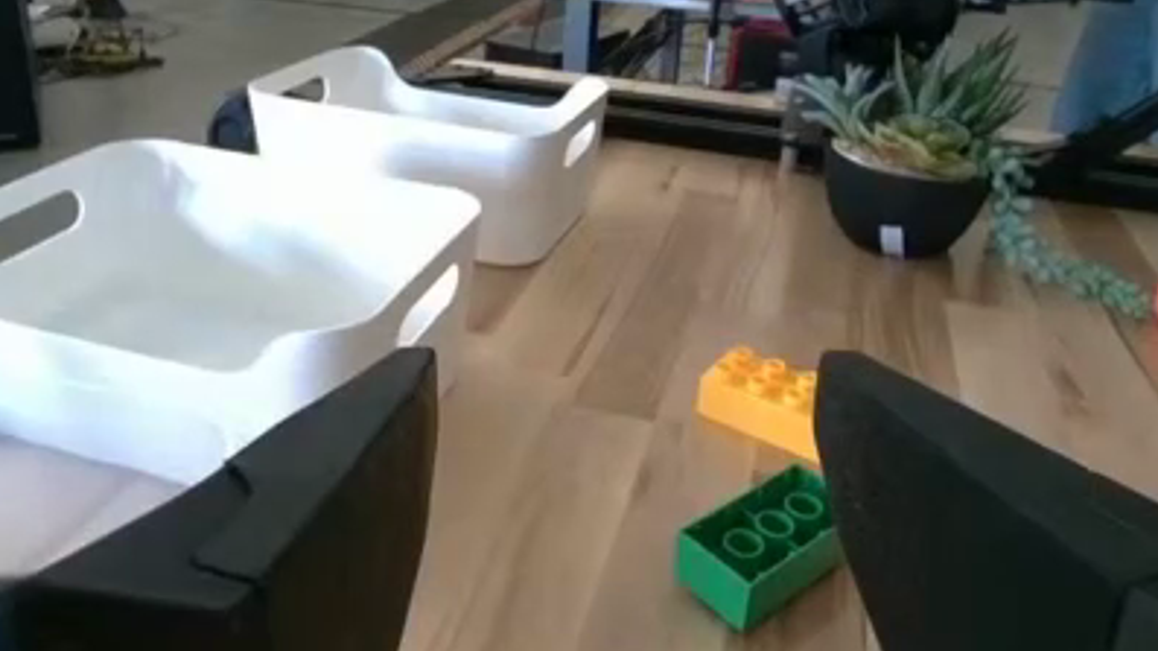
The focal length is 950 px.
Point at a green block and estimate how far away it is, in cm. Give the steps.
Position in the image: (756, 550)
Edge pixels: (733, 502), (790, 597)
Apparent size = sqrt((790 - 733)^2 + (597 - 502)^2) = 111 px
Real size ≈ 3.5 cm
Distance from the camera = focal length * real size / apparent size = 950 * 3.5 / 111 = 30.0 cm
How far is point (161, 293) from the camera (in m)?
0.475
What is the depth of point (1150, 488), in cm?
38.3
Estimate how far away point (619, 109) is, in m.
0.785
